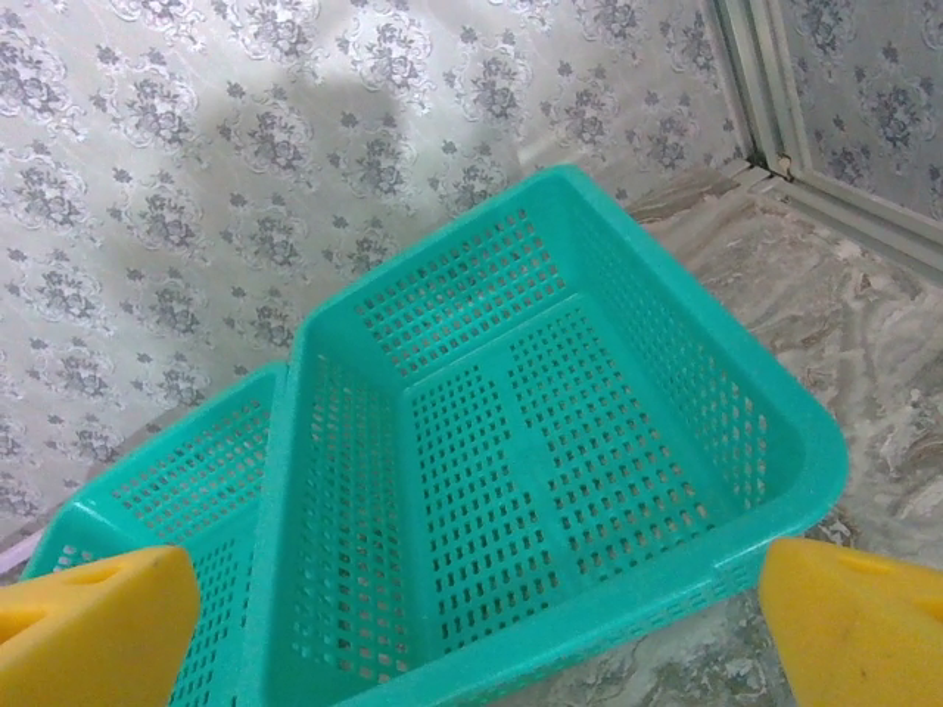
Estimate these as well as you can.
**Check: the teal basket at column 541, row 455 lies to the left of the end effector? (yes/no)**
No.

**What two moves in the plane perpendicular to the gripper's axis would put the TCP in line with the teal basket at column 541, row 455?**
It's 2 in to the right and 6 in down in the gripper's frame.

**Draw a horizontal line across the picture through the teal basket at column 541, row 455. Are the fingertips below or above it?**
The fingertips appear below the teal basket at column 541, row 455 in the picture.

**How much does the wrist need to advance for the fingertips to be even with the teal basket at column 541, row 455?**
Something like 10 in.

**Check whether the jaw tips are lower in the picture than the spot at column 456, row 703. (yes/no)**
No.

